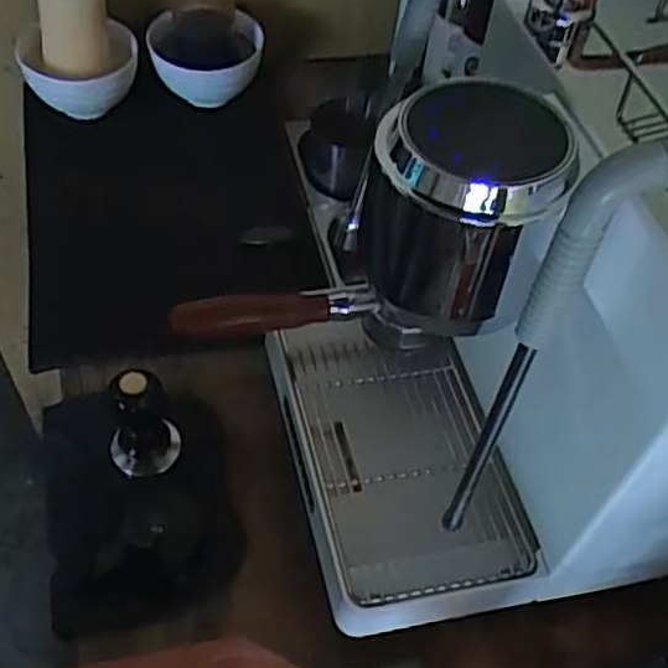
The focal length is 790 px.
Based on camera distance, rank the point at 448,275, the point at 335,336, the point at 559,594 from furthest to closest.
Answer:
the point at 335,336
the point at 559,594
the point at 448,275

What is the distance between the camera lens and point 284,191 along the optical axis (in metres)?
1.003

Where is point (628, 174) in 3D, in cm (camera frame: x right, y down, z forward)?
(11.2, -6.0, 31.5)

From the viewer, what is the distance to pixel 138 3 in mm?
982

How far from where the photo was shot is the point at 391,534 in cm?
56.2

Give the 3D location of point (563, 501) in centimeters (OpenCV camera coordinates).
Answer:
(15.7, 11.5, 54.4)

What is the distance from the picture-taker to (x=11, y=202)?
1.050m

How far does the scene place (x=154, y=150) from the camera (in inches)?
39.08

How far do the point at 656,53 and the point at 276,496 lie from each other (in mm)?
416

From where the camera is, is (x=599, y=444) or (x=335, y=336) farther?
(x=335, y=336)

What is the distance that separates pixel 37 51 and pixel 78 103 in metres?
0.073

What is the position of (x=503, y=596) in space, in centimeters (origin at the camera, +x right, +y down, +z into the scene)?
(11.9, 18.4, 54.6)

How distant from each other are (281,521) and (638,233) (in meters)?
0.364

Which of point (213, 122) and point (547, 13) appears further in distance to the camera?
point (213, 122)

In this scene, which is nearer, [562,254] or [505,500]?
[562,254]

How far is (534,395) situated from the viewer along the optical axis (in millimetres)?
509

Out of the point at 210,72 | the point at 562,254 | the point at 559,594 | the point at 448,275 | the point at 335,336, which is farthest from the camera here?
the point at 210,72

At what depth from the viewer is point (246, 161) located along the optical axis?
1.007 metres

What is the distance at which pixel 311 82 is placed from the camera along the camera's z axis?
3.114ft

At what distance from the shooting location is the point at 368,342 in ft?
2.265

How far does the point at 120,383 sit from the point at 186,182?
1.673ft

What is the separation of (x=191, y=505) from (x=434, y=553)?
0.189 meters

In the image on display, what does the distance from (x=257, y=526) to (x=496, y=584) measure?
206mm
